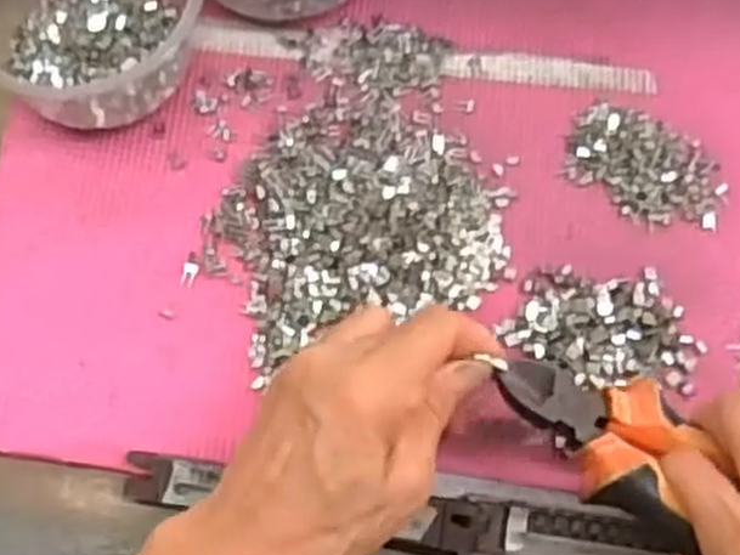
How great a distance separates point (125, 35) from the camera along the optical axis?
1.479ft

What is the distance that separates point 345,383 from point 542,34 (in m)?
0.26

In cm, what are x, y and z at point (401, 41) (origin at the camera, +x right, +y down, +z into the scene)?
(1.5, -11.8, 48.8)

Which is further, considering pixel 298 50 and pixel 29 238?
pixel 298 50

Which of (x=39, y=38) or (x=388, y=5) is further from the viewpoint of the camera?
(x=388, y=5)

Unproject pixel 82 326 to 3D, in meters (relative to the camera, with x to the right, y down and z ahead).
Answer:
(-0.130, 0.022, 0.413)

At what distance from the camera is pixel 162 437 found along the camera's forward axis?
1.295 ft

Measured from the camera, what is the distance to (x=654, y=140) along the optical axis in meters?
0.46

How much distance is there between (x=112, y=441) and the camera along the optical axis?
1.286 ft

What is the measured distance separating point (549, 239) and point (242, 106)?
16.3 cm

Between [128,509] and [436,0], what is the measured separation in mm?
300

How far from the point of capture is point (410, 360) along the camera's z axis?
32.4 centimetres

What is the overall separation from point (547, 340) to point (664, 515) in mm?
109

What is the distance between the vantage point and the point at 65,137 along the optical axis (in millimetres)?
452

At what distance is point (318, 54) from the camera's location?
0.48 metres

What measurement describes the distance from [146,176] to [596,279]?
217mm

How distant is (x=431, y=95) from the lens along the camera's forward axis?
47.6 centimetres

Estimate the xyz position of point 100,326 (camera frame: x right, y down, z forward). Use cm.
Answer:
(-12.2, 2.2, 41.4)

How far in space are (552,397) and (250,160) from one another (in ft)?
0.63

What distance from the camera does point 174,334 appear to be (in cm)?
41.5
